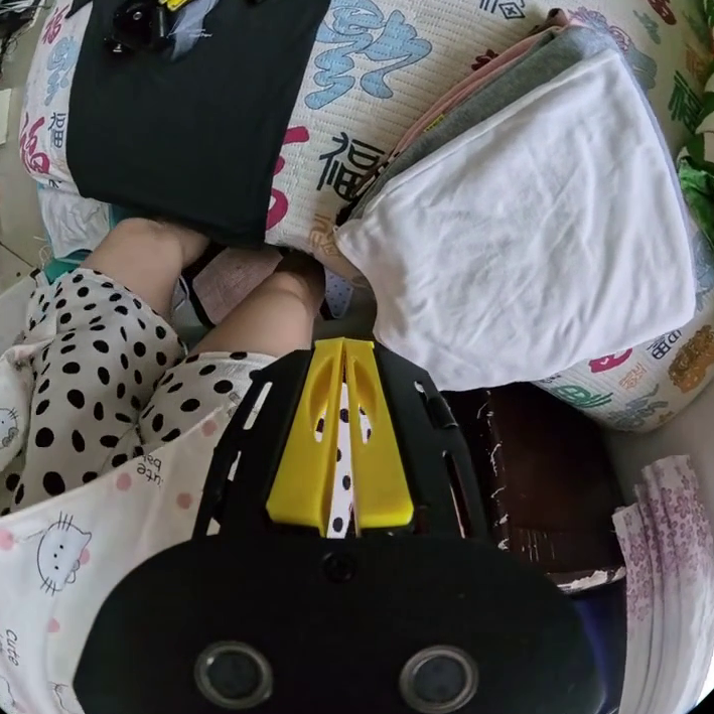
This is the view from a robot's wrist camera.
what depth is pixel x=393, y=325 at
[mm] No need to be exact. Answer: ~389 millimeters
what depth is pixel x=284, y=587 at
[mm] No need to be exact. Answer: ~41 millimeters
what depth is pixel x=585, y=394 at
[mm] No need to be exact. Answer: ~611 millimeters
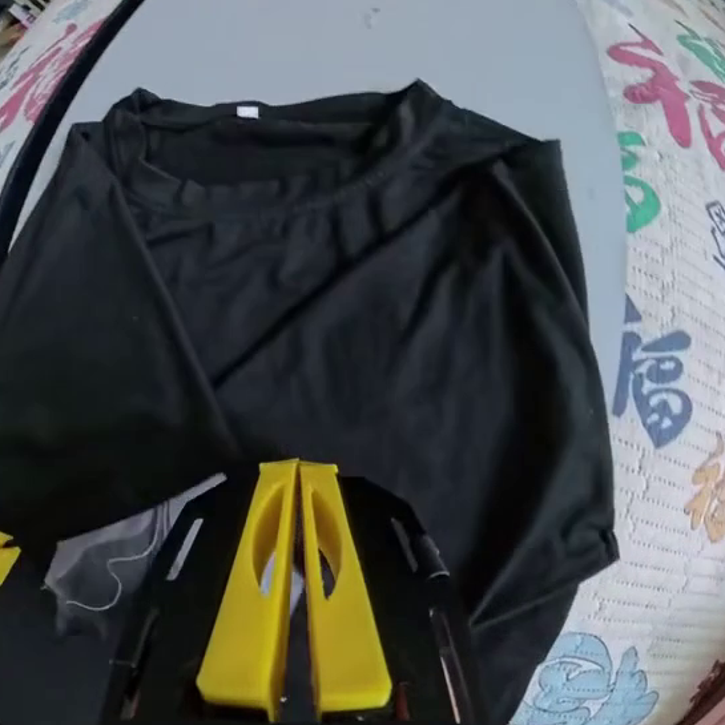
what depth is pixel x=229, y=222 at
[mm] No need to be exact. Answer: ~247 millimeters
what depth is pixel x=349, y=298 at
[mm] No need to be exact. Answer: ~230 millimeters
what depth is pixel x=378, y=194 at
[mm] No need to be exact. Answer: ~242 millimeters
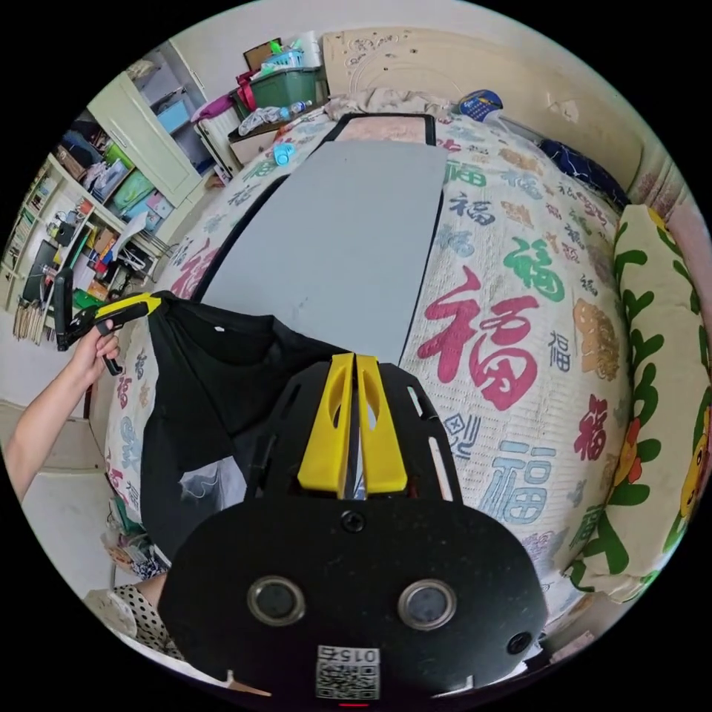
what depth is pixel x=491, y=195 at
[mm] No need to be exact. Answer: ~407 millimeters
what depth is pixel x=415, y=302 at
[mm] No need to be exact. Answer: ~361 millimeters
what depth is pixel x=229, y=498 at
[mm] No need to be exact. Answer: ~318 millimeters
